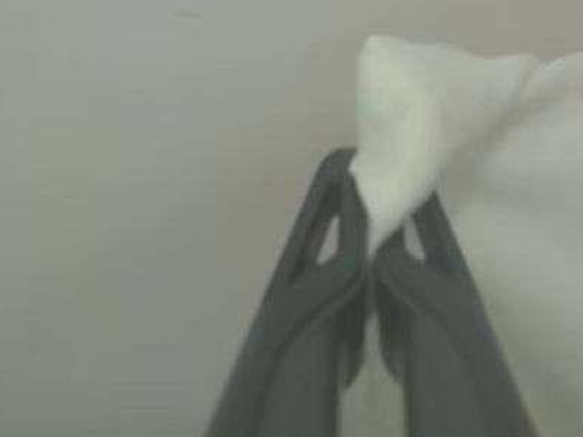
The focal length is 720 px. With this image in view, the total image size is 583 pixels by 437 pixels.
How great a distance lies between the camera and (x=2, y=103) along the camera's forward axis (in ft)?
1.106

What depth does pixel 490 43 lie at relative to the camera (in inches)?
13.10

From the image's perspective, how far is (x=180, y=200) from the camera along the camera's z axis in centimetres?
37.5

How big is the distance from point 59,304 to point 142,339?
0.048m

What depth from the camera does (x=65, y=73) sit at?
13.34 inches

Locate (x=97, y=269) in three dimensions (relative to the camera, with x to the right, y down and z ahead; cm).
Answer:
(-9.5, 2.4, 38.2)

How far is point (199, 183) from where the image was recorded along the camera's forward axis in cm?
37.3

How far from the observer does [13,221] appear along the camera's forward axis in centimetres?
36.0

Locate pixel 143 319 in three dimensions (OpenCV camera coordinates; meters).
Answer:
(-0.075, 0.051, 0.402)

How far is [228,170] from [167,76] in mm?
57

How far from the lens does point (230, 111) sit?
0.356 m

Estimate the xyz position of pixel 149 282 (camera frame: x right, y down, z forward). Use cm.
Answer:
(-7.1, 3.1, 39.3)

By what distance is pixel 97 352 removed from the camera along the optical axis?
0.405 m

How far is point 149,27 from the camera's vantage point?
33.3 cm
